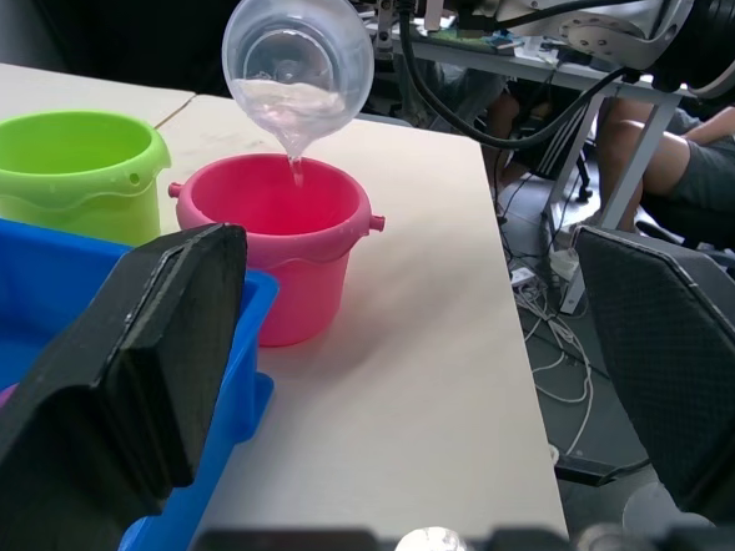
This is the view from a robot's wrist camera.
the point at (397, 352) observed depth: 33.1 cm
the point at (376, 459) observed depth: 26.6 cm
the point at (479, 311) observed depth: 37.2 cm
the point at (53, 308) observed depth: 28.3 cm
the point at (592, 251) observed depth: 9.2 cm
